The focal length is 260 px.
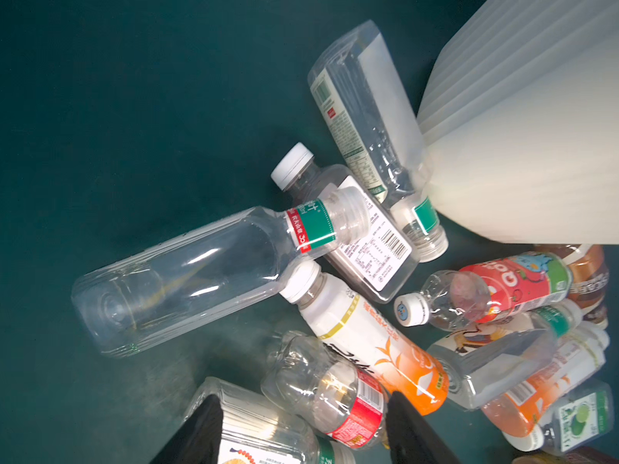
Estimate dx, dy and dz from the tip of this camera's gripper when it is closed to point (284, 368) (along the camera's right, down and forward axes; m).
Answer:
(-0.017, 0.047, 0.116)

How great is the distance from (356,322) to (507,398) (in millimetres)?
230

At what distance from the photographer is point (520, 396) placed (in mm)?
286

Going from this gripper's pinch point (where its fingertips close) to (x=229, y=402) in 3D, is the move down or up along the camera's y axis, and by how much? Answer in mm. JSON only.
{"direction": "down", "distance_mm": 68}

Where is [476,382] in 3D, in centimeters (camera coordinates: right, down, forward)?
(17.2, 14.6, 26.0)

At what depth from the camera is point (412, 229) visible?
0.260 meters

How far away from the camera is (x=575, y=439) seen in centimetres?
32.2

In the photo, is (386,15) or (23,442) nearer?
(23,442)

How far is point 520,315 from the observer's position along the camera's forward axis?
0.285 m

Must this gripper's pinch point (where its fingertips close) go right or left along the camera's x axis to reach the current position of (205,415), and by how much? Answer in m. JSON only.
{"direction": "left", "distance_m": 0.029}

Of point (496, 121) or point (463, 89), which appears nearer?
point (496, 121)

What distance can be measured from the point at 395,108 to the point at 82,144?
0.850 feet

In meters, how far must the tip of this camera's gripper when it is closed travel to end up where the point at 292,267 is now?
0.103

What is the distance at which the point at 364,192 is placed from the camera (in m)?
0.237

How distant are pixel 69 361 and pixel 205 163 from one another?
18.7 cm

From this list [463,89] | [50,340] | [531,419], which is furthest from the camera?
[531,419]

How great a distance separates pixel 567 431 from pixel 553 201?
0.312 metres

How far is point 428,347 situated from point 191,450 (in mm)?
311

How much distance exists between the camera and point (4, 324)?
183 millimetres

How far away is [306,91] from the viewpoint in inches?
10.87

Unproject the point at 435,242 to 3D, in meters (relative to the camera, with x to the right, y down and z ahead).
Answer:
(0.130, 0.012, 0.271)

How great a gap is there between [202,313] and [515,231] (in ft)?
1.058

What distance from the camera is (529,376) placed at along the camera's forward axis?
301 mm

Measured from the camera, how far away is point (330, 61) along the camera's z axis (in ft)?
0.723

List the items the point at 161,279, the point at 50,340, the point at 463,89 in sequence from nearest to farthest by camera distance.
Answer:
the point at 161,279 → the point at 50,340 → the point at 463,89

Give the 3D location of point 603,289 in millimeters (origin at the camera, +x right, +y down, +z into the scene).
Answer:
(368, 68, 330)

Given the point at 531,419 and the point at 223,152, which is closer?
the point at 223,152
